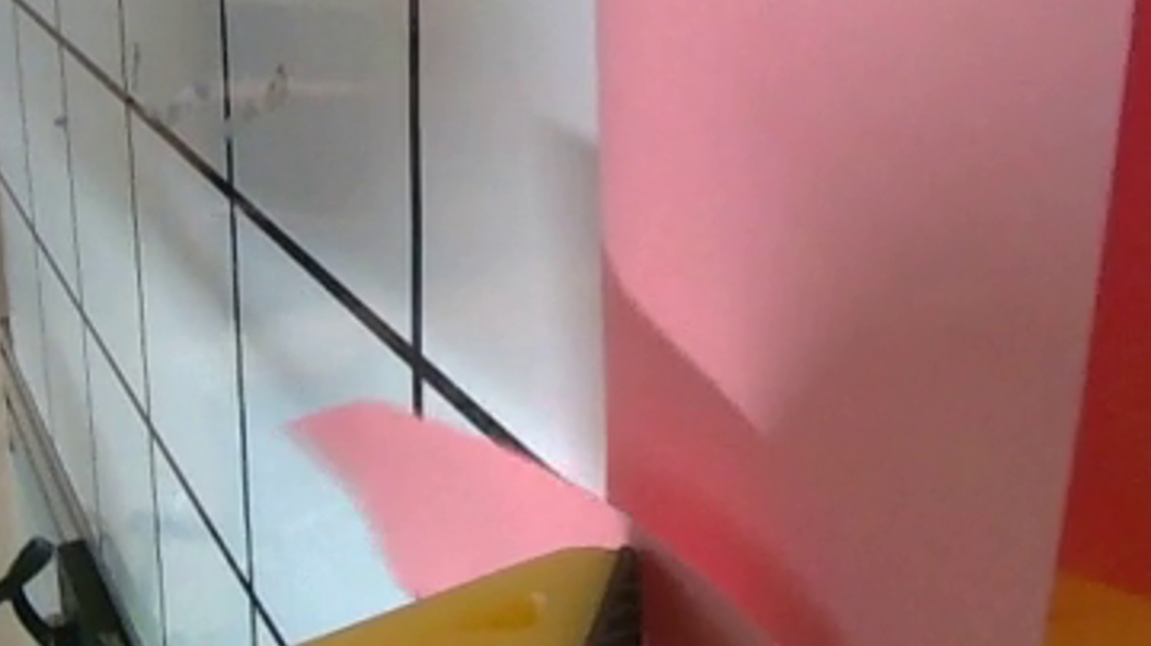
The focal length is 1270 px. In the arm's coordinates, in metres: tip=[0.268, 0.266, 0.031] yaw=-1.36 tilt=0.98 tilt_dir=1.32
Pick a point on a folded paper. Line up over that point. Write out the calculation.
Folded paper: pixel (896, 1)
Where the gripper would land: (960, 537)
Gap right in the image ≈ 0.015 m (measured in the arm's xy plane; from this camera angle, the point appears left of the landing spot)
Gap up in the image ≈ 0.044 m
Image right, in the arm's axes = (cos(yaw), sin(yaw)) = (cos(-1.36), sin(-1.36)) = (0.209, -0.978)
Image up, in the arm's axes = (-sin(yaw), cos(yaw)) = (0.978, 0.209)
Move = gap right × image right + gap up × image up = 0.015 × (0.209, -0.978) + 0.044 × (0.978, 0.209) = (0.046, -0.005) m
New position = tip + move = (0.268, 0.266) + (0.046, -0.005) = (0.314, 0.261) m
Distance to move = √(0.046² + (-0.005)²) = 0.046 m
Already lined up (within 0.02 m)? 0.046 ≥ 0.02, so no
